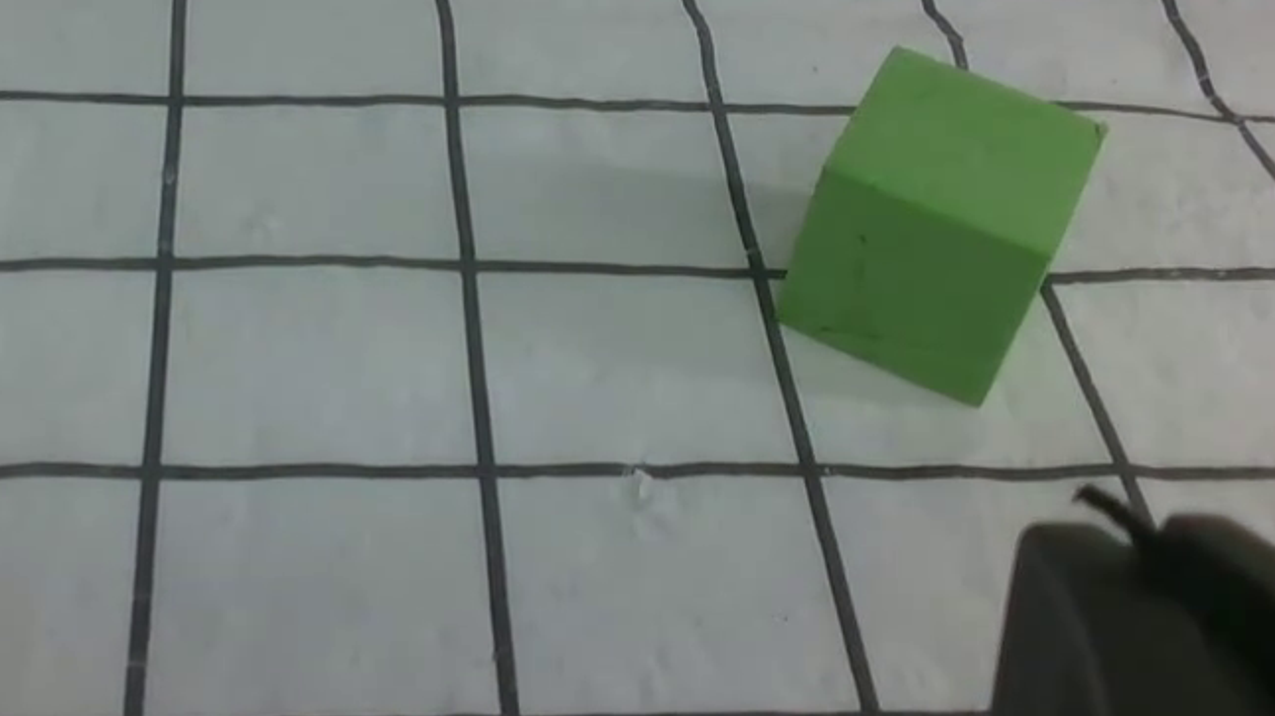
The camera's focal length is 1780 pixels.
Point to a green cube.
(936, 223)

